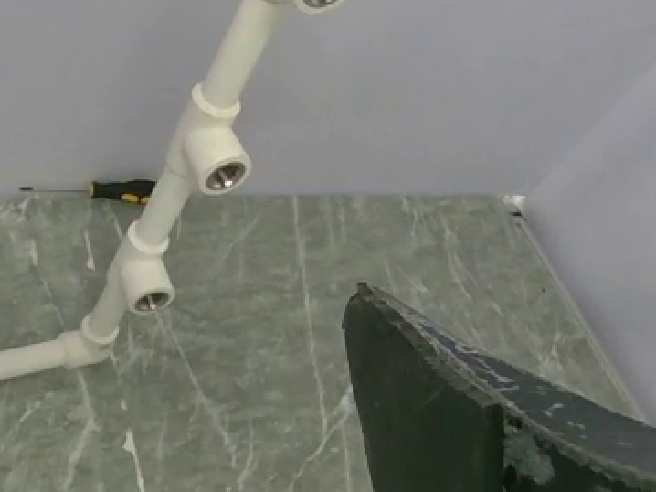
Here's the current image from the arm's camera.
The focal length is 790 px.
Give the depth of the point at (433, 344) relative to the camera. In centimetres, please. 11.5 centimetres.
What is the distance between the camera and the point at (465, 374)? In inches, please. 4.1 inches.
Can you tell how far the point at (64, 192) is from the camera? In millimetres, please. 828 millimetres.
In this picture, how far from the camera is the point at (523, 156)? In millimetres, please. 1106 millimetres.
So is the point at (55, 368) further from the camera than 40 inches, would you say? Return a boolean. False
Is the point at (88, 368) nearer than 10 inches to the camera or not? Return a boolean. False
